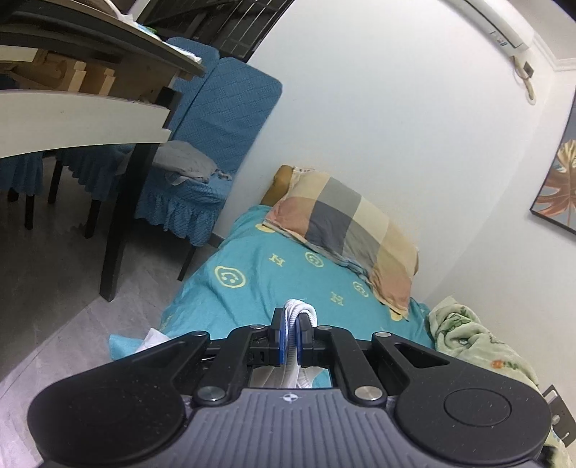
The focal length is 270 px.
**Question:** Estimate how far from the lens the spot at (484, 432) is.
A) 38 mm
B) 23 mm
**Answer:** A) 38 mm

**Question:** Estimate how far from the lens the bed @ (259, 287) is.
A) 188 mm
B) 1078 mm
C) 602 mm
D) 336 mm
**Answer:** C) 602 mm

**Question:** Estimate how far from the lens the spot at (432, 98) is.
A) 1760 mm
B) 4775 mm
C) 1068 mm
D) 2899 mm
**Answer:** C) 1068 mm

**Question:** Estimate how far from the lens the spot at (231, 85) is.
A) 1054 mm
B) 500 mm
**Answer:** A) 1054 mm

